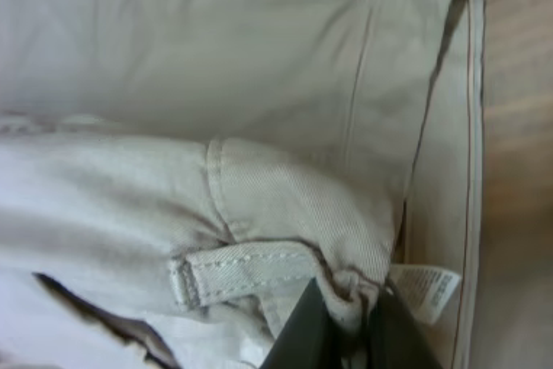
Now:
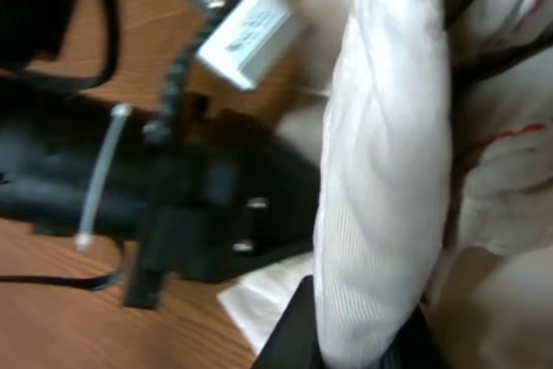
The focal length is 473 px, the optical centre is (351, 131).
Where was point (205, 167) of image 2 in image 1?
out of view
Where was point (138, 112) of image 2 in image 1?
out of view
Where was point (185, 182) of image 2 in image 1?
out of view
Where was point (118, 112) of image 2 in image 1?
out of view
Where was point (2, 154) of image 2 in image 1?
out of view
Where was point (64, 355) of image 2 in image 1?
out of view
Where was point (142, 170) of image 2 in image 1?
out of view
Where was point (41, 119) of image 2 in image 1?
out of view
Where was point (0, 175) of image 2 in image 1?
out of view
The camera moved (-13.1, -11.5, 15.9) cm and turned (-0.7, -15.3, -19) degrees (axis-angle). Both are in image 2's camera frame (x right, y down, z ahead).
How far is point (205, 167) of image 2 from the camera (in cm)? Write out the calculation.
In image 1: out of view, so can't triangulate
Depth by eye ≈ 18.5 cm
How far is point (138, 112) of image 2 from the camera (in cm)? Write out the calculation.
In image 1: out of view, so can't triangulate
Depth by eye ≈ 19.3 cm
